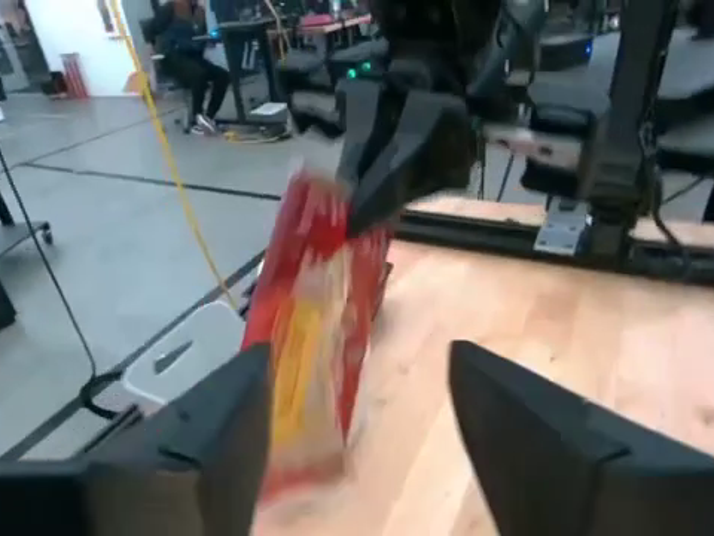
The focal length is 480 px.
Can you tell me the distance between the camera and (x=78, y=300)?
2331mm

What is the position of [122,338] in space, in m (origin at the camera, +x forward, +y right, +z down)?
(2.023, -1.030, 0.310)

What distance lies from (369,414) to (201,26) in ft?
17.11

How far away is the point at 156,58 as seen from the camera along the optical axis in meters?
4.77

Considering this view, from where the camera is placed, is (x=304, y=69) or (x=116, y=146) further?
(x=116, y=146)

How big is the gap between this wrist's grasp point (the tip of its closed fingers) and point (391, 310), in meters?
0.51

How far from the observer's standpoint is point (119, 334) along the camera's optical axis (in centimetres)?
205.8

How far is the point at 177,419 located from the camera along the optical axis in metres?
0.07

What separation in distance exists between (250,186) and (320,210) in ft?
11.46

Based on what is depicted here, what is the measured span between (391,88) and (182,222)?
10.171 ft

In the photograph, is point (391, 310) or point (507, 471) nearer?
point (507, 471)

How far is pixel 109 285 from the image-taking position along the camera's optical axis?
7.993 feet

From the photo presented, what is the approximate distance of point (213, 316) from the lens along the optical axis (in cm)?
49.9

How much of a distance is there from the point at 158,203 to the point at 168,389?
10.931 feet

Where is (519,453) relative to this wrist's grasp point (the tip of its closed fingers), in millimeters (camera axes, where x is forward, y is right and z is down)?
(-32, 25, 9)

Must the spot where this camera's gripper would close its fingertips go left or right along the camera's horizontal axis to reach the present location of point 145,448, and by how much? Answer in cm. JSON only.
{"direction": "left", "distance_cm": 2.7}

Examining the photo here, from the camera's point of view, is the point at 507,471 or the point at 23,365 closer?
the point at 507,471

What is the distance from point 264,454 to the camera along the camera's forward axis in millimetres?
92

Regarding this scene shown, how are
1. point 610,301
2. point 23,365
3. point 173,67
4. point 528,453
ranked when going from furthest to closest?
point 173,67 > point 23,365 > point 610,301 > point 528,453

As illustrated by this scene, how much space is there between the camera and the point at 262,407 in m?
0.09

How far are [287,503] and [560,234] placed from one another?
52.8 cm

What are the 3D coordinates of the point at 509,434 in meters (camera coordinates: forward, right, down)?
(0.081, 0.025, 0.027)

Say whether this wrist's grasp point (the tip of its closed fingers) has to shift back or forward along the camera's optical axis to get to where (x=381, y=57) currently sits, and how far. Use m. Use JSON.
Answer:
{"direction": "forward", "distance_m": 0.147}

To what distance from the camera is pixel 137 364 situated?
42.0 cm

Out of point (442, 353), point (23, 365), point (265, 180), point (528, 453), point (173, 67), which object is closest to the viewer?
point (528, 453)

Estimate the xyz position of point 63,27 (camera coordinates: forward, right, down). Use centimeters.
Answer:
(563.8, -363.9, -297.9)

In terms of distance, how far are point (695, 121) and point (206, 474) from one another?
1118 millimetres
